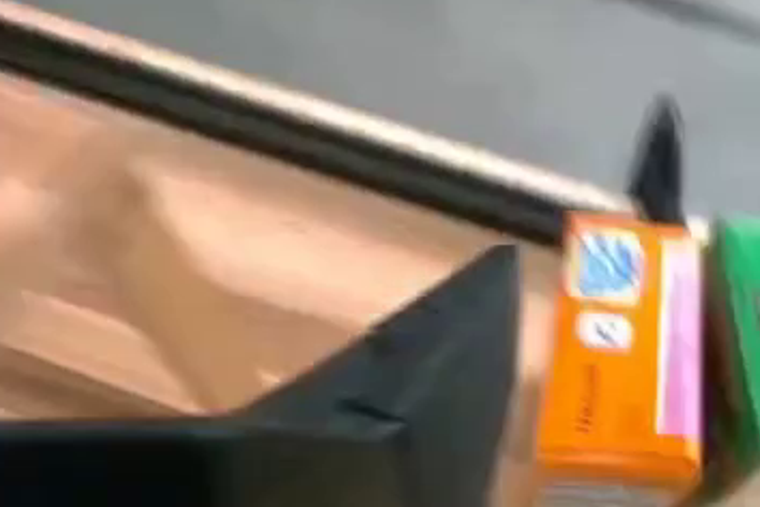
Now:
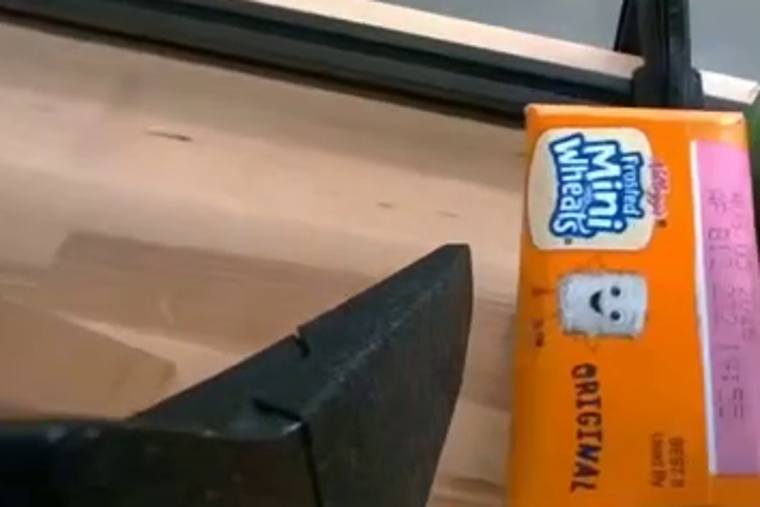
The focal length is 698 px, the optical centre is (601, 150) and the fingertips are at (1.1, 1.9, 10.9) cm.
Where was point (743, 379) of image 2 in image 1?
[683, 382]
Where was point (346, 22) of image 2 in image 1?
[420, 152]
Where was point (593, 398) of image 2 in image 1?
[592, 383]
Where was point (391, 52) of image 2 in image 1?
[451, 178]
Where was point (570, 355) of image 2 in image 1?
[581, 358]
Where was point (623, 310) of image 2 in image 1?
[616, 337]
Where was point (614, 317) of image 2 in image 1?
[610, 340]
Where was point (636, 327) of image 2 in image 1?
[623, 347]
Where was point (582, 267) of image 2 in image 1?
[594, 310]
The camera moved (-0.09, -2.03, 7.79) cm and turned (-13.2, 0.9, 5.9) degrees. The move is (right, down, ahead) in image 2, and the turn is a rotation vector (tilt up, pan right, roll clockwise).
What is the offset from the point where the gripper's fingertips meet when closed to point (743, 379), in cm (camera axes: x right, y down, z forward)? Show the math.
Match in image 1: (683, 382)
Lens distortion: small
Without the rotation = (683, 382) rotated by (13.2, -0.9, -5.9) degrees = (683, 205)
Shift in y = 205 - 379 = -174 px
Pixels from centre = 205 - 150 = 55 px
Depth = (focal length * move down - pixels from centre * move ahead) / shift = (698 * (-2.03) - 55 * 7.79) / (-174) = (-1416.94 - 428.45) / (-174) = -1845.39 / (-174) = 10.6 cm
Right of the camera = (x - centre x) * depth / focal length = (743 - 601) * 10.6 / 698 = 2.2 cm
Down from the camera = (y - centre y) * depth / focal length = (379 - 150) * 10.6 / 698 = 3.5 cm
From the fingertips = (right, down, depth) - fingertips = (2.2, 3.5, 10.6) - (1.1, 1.9, 10.9) = (1.1, 1.6, -0.3) cm
Between the fingers? maybe
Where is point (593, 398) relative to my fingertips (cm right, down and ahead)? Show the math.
Match in image 1: (592, 383)
Lens distortion: small
Without the rotation = (592, 383) rotated by (13.2, -0.9, -5.9) degrees = (597, 215)
Shift in y = 215 - 398 = -183 px
Pixels from centre = 215 - 150 = 65 px
Depth = (focal length * move down - pixels from centre * move ahead) / shift = (698 * (-2.03) - 65 * 7.79) / (-183) = (-1416.94 - 506.35) / (-183) = -1923.29 / (-183) = 10.5 cm
Right of the camera = (x - centre x) * depth / focal length = (593 - 601) * 10.5 / 698 = -0.1 cm
Down from the camera = (y - centre y) * depth / focal length = (398 - 150) * 10.5 / 698 = 3.7 cm
From the fingertips = (right, down, depth) - fingertips = (-0.1, 3.7, 10.5) - (1.1, 1.9, 10.9) = (-1.2, 1.8, -0.4) cm
Between the fingers? maybe
